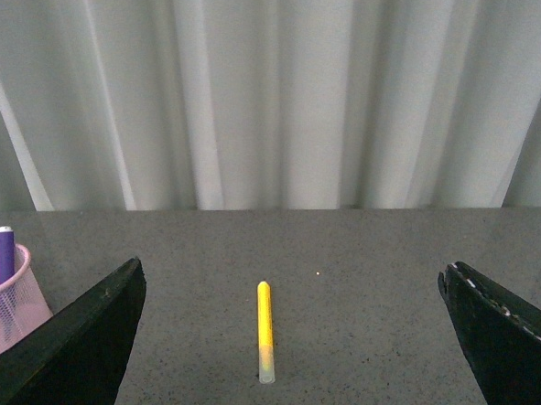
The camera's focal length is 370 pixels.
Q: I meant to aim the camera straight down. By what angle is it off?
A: approximately 59°
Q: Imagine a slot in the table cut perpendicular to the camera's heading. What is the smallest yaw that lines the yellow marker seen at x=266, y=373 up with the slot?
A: approximately 88°
